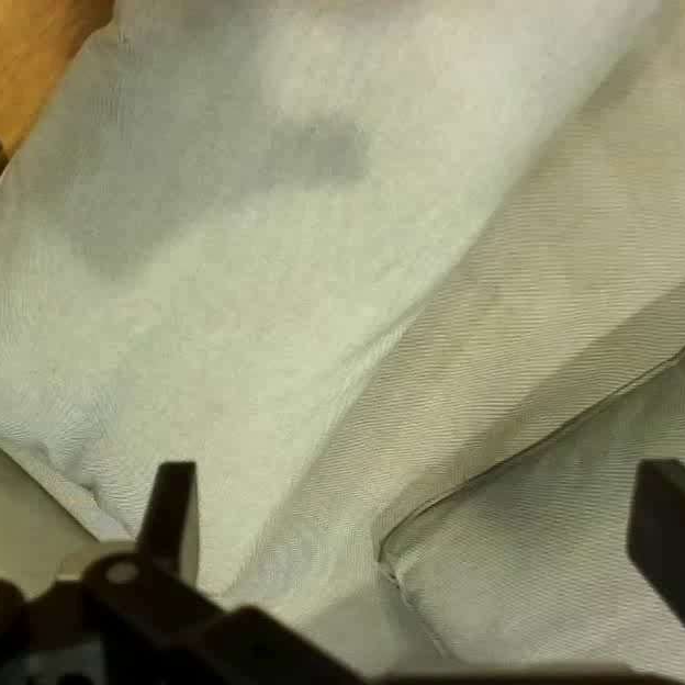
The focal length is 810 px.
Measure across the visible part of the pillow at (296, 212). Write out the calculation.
Real size ≈ 29.1 cm
Endpoints: (81, 52), (420, 304)
Apparent size = √((420 - 81)² + (304 - 52)²) = 422 px
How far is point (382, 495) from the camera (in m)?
0.902
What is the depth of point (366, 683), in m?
0.086
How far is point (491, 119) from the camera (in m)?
0.512
